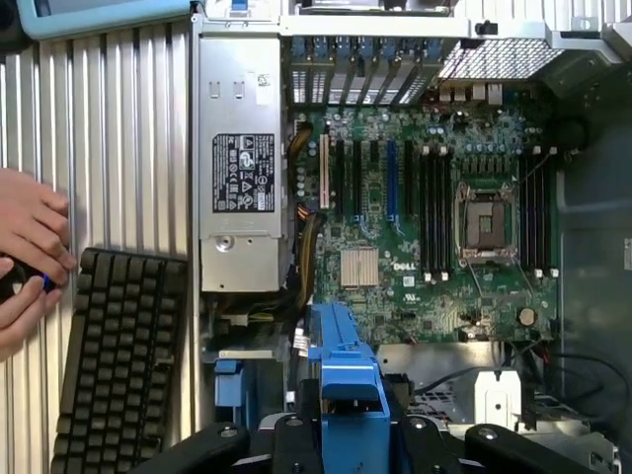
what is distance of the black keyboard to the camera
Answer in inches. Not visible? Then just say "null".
17.6 inches
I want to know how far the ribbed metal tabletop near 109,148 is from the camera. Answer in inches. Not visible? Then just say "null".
18.9 inches
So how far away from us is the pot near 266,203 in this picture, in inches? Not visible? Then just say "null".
null
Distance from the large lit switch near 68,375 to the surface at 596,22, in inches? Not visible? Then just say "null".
null
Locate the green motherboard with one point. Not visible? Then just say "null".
434,227
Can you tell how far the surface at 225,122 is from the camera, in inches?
12.5 inches
